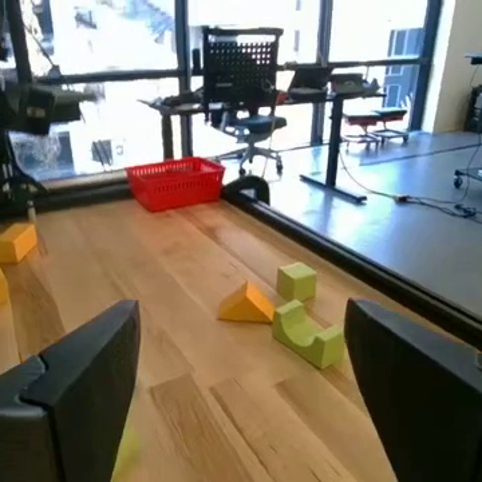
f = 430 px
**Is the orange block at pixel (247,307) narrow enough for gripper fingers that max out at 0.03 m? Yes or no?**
no

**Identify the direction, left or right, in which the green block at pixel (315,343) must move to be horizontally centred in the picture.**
left

